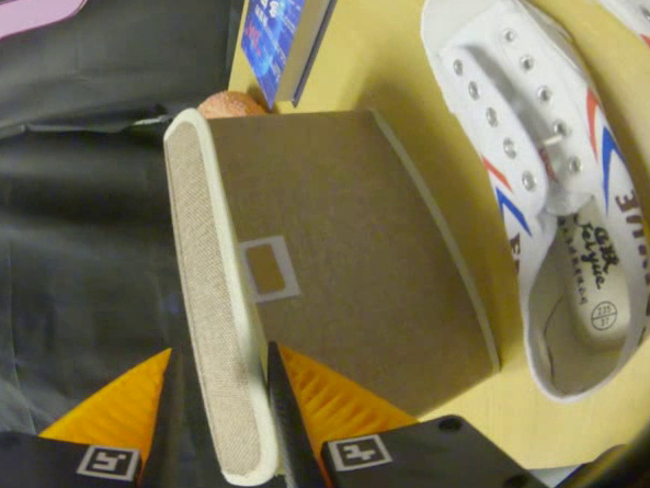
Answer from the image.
Relative to the camera, the yellow table seen at <389, 55> sits at a depth of 27.1 centimeters.
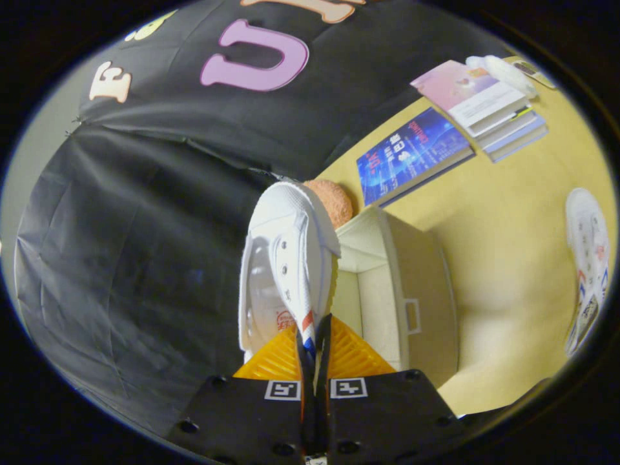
Relative to the camera, the open storage box seen at <405, 272> sits at a depth of 19.7 centimeters.
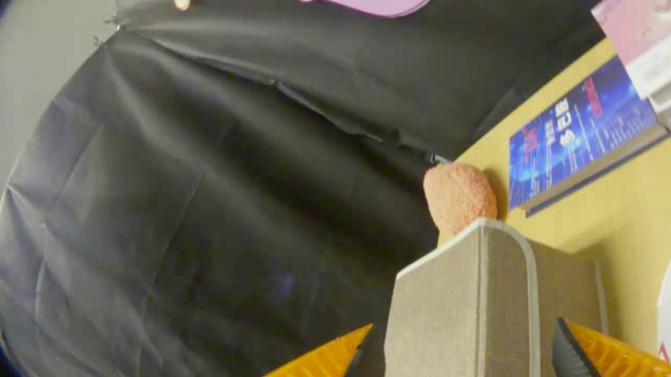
Relative to the camera, the box seen at <472, 352> sits at a depth of 20.8 centimeters.
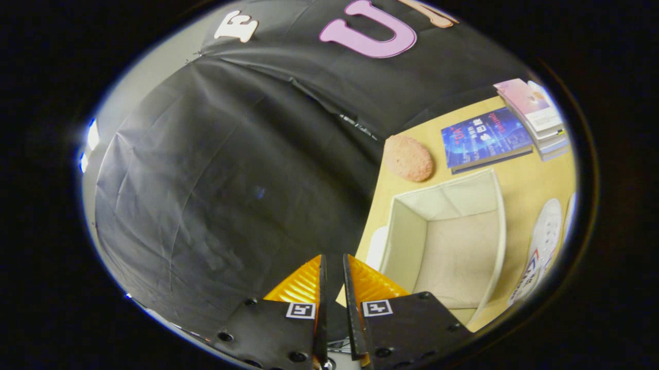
Relative to the camera, the cloth wall seen at <231, 195> sits at a depth of 51.0 centimeters.
